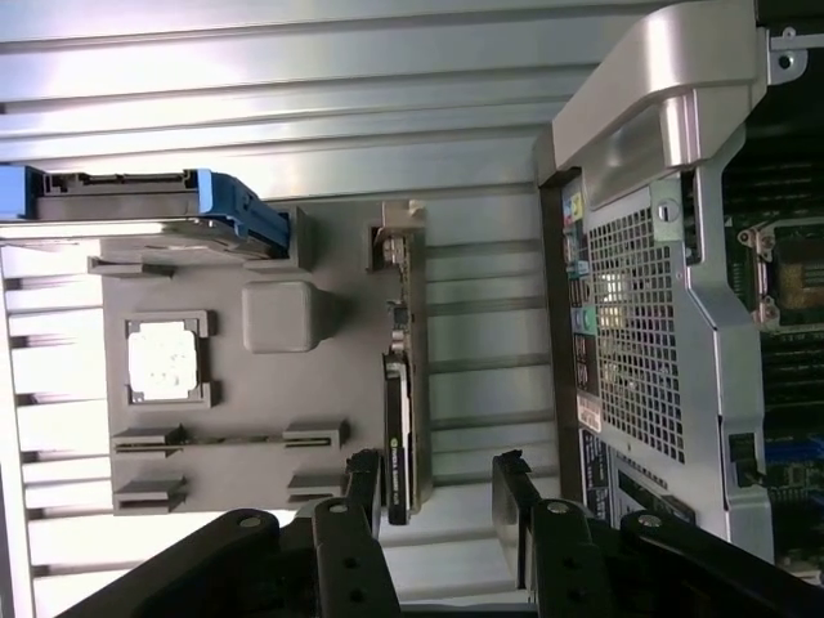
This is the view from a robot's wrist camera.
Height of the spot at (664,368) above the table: 13.1 cm
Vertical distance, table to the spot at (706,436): 15.9 cm
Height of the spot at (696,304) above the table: 15.8 cm
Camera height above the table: 34.9 cm
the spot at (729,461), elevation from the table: 16.6 cm
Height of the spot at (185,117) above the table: 0.0 cm
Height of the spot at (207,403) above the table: 2.4 cm
